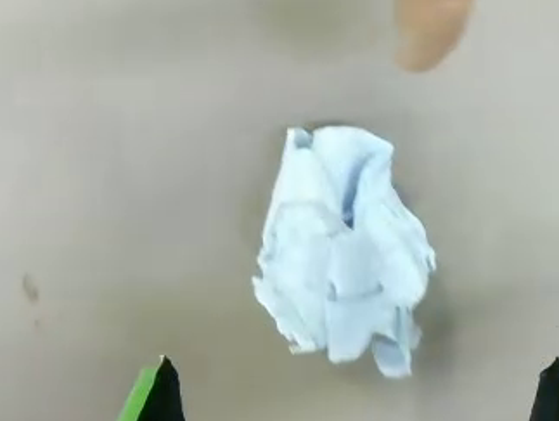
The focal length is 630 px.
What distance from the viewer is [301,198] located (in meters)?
0.165

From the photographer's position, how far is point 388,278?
174mm

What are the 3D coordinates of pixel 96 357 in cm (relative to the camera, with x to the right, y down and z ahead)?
(-6.5, 5.1, 21.0)

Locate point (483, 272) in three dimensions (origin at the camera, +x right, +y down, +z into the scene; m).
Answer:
(0.067, 0.021, 0.201)

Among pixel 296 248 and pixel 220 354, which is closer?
pixel 296 248

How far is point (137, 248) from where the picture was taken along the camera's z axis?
0.204 metres

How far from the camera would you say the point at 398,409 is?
0.687 feet

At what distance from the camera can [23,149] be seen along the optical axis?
0.200 m

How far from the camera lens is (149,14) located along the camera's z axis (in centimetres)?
19.2

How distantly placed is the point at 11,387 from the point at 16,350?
1.5 cm

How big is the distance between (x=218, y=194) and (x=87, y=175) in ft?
0.145

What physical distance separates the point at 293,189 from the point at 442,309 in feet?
0.235

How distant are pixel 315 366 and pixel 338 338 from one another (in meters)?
0.052

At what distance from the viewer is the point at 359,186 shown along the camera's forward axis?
172 millimetres

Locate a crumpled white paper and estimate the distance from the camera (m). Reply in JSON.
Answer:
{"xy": [346, 246], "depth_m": 0.156}

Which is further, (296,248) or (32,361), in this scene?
(32,361)

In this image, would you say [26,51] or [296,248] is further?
[26,51]

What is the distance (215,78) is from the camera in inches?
7.65
